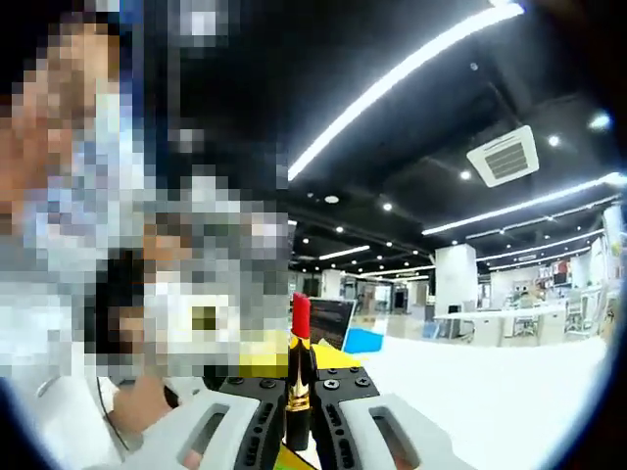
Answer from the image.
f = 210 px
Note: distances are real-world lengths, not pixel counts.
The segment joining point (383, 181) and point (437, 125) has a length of 1.3 meters.
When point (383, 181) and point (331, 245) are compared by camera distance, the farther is point (331, 245).
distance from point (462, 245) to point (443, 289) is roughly 1.4 meters
